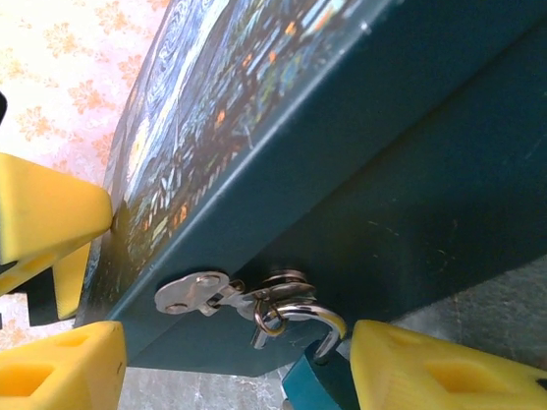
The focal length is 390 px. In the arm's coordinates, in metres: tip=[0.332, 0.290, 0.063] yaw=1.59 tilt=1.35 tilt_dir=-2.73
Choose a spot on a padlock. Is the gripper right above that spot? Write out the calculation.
Padlock: pixel (318, 394)
Spot straight below the gripper: (238, 339)
Offset right in the picture ≈ -0.005 m (measured parallel to the ground, though from here the point appears right of the landing spot)
Offset up in the picture ≈ -0.009 m
Picture right, in the arm's axes = (cos(yaw), sin(yaw)) = (cos(1.59), sin(1.59)) = (-0.019, 1.000)
Picture up, in the arm's axes = (-sin(yaw), cos(yaw)) = (-1.000, -0.019)
Move = offset right × picture right + offset up × picture up = -0.005 × (-0.019, 1.000) + (-0.009) × (-1.000, -0.019) = (0.009, -0.005) m
New position = tip + move = (0.332, 0.290) + (0.009, -0.005) = (0.341, 0.285) m
Length of the move = √(0.009² + (-0.005)²) = 0.010 m
Lined up (within 0.02 m)? 0.010 < 0.02, so yes
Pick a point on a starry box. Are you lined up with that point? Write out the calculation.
Starry box: pixel (390, 139)
Spot straight below the gripper: (238, 339)
Offset right in the picture ≈ 0.061 m
Offset up in the picture ≈ 0.008 m
Picture right, in the arm's axes = (cos(yaw), sin(yaw)) = (cos(1.59), sin(1.59)) = (-0.019, 1.000)
Picture up, in the arm's axes = (-sin(yaw), cos(yaw)) = (-1.000, -0.019)
Move = offset right × picture right + offset up × picture up = 0.061 × (-0.019, 1.000) + 0.008 × (-1.000, -0.019) = (-0.009, 0.061) m
New position = tip + move = (0.332, 0.290) + (-0.009, 0.061) = (0.323, 0.351) m
Length of the move = √((-0.009)² + 0.061²) = 0.062 m
Lined up (within 0.02 m)? 0.062 ≥ 0.02, so no
